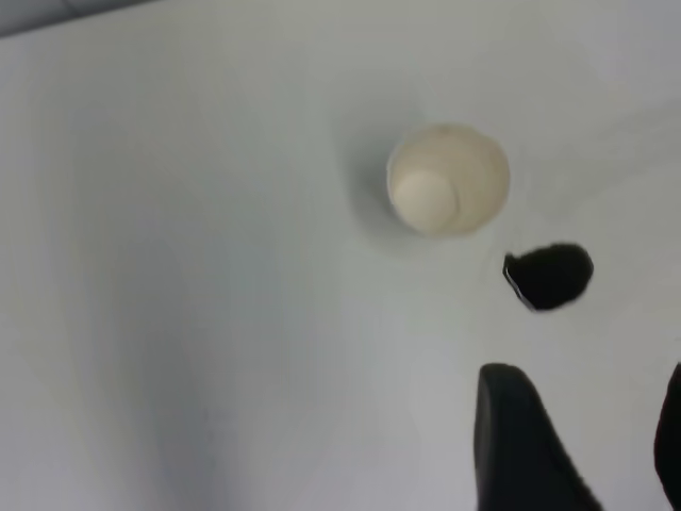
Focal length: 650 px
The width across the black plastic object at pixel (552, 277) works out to five centimetres.
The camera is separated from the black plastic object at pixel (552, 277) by fifty-eight centimetres.
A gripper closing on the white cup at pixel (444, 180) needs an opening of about ten centimetres.
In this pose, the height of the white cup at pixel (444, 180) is three centimetres.
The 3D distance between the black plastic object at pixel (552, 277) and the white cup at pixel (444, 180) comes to thirteen centimetres.
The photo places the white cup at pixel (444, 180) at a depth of fifty-eight centimetres.
